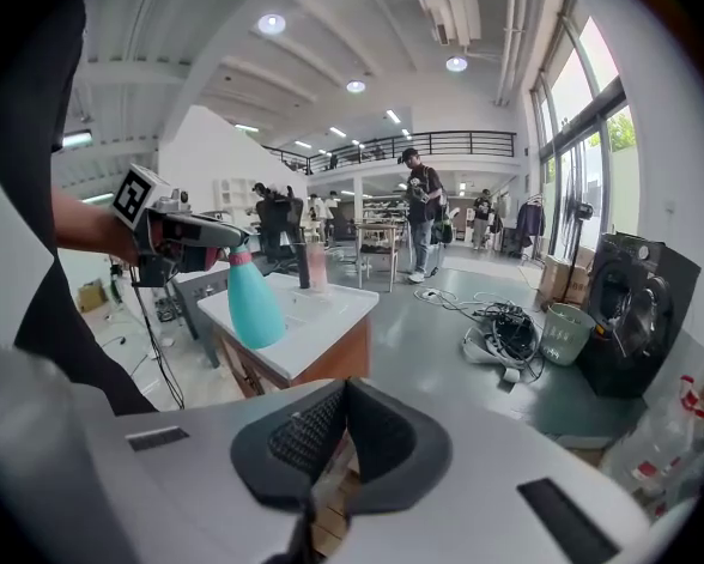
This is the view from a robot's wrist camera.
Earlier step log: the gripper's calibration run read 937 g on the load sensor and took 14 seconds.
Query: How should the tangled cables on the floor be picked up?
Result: Gather slowly, without yanking
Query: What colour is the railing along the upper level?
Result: Black
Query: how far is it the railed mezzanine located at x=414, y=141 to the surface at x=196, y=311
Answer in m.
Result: 7.21 m.
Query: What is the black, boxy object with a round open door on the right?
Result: A front-loading washing machine
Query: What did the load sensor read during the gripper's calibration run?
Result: The load sensor read 937 g.
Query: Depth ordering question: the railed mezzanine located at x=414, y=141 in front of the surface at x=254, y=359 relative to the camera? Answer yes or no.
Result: No.
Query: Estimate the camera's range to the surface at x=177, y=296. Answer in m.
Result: 1.37 m.
